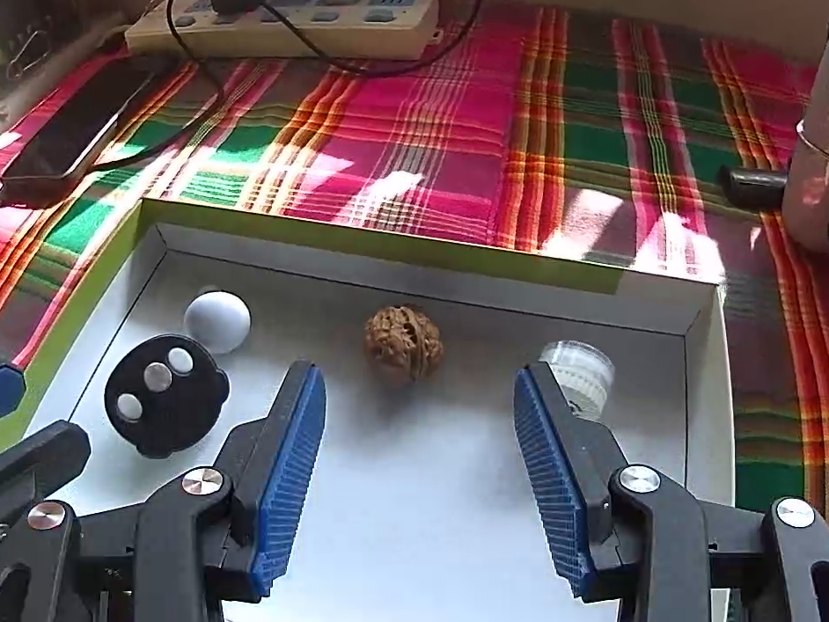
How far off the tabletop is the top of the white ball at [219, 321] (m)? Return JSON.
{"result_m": 0.027}
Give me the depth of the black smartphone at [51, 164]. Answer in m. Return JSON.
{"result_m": 0.284}
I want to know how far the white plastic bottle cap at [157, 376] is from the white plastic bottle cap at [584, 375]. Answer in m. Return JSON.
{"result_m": 0.145}
